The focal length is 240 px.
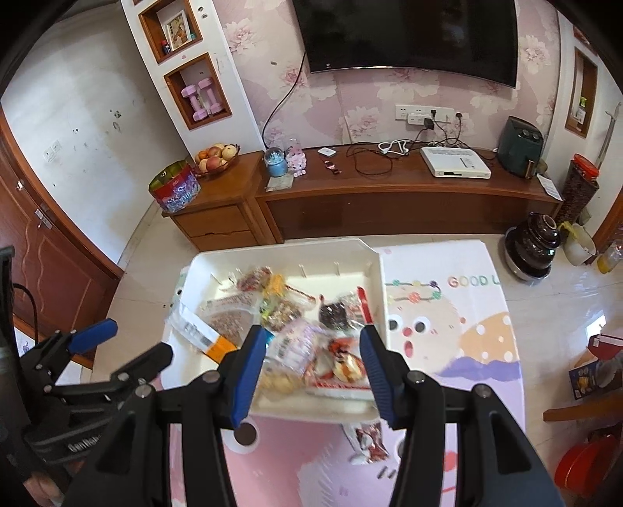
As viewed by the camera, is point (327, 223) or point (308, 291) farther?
point (327, 223)

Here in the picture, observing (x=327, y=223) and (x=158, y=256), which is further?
(x=158, y=256)

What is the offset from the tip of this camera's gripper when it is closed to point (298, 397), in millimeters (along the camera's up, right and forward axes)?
(-149, -20, 177)

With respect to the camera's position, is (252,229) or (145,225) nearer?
(252,229)

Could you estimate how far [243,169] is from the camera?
1053mm

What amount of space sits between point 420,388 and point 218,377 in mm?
69

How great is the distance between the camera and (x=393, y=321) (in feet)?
1.133

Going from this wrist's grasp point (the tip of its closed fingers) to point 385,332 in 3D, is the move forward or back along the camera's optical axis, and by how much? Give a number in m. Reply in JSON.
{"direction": "forward", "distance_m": 0.130}

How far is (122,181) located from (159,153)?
0.583 m

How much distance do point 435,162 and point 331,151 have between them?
0.547m

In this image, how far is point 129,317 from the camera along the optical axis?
1320mm

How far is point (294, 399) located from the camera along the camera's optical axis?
0.305m

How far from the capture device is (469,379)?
26.5 centimetres

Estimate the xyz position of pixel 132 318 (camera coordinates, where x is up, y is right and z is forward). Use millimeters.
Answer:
(-350, -1272, 1310)

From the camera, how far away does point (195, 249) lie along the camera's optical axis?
1.519 meters

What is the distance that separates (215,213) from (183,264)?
2.203 ft

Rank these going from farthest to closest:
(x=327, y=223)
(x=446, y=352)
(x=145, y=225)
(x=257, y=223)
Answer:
(x=145, y=225) > (x=327, y=223) > (x=257, y=223) > (x=446, y=352)

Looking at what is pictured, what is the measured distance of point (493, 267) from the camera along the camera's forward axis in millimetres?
348

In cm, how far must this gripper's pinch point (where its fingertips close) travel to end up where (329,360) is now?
16.7

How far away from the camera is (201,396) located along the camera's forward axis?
6.4 cm

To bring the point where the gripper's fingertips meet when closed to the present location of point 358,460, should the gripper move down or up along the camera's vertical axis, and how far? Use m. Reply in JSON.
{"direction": "down", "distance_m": 0.208}

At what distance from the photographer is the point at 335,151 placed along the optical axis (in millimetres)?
1175

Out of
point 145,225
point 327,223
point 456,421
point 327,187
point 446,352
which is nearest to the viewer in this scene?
point 456,421

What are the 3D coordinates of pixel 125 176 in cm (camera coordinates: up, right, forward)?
(84.9, -171.6, 156.1)

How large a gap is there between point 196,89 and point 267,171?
63.3cm

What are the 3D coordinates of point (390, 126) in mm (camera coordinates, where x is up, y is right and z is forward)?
(759, 418, 1065)

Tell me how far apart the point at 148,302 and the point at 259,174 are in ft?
3.758
